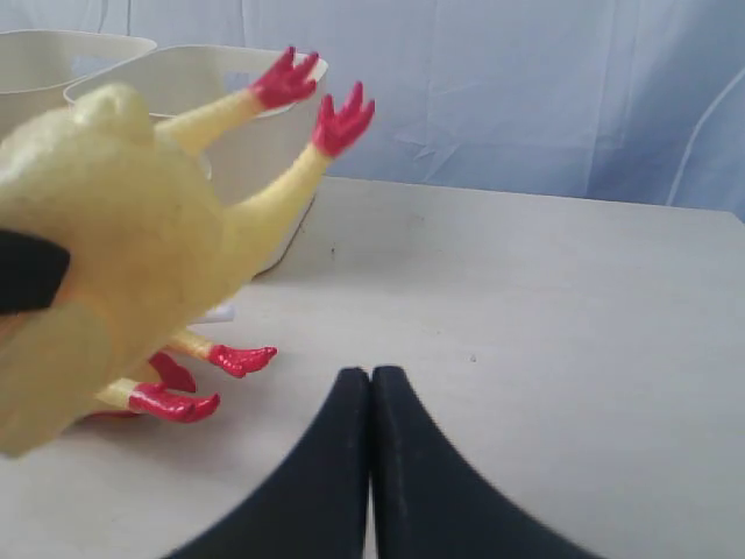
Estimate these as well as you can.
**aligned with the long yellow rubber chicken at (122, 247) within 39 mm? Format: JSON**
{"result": false}

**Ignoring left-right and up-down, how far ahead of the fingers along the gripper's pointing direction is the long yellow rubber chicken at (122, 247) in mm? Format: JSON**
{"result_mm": 64}

